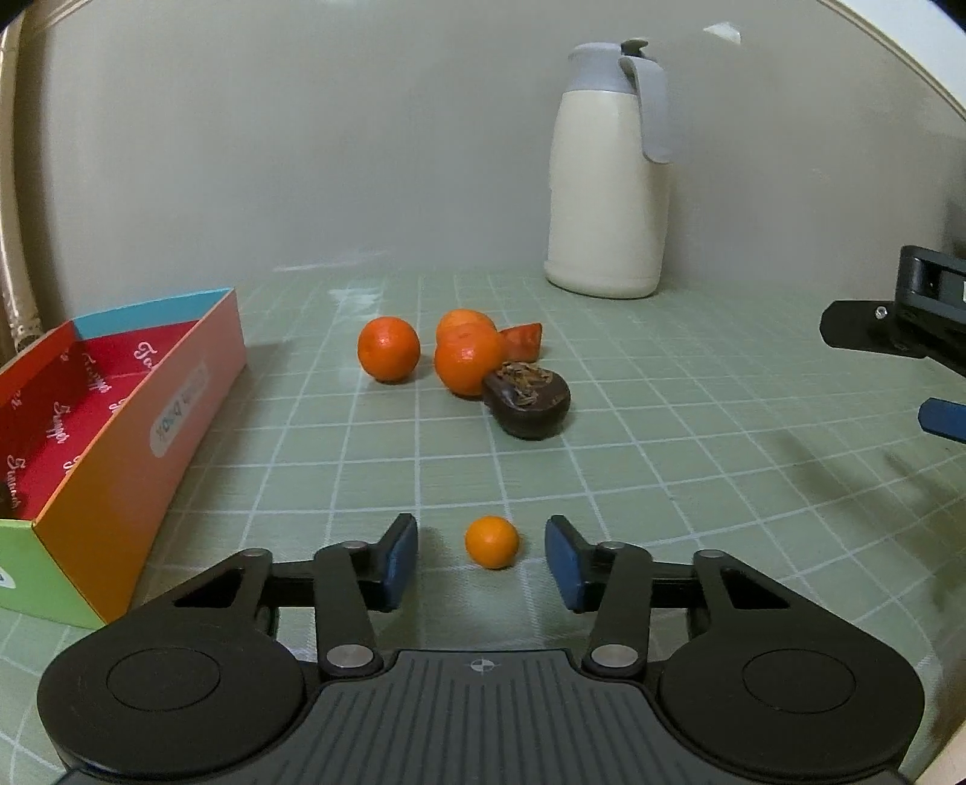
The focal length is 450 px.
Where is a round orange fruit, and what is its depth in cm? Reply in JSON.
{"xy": [471, 350], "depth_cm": 24.3}
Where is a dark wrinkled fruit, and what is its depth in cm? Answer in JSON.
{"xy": [528, 399], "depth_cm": 21.6}
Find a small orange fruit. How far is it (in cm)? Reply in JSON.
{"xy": [387, 347], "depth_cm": 25.8}
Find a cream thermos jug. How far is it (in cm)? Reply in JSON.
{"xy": [611, 145], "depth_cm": 34.5}
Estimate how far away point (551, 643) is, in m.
0.13
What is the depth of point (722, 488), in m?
0.19
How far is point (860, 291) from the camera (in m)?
0.58
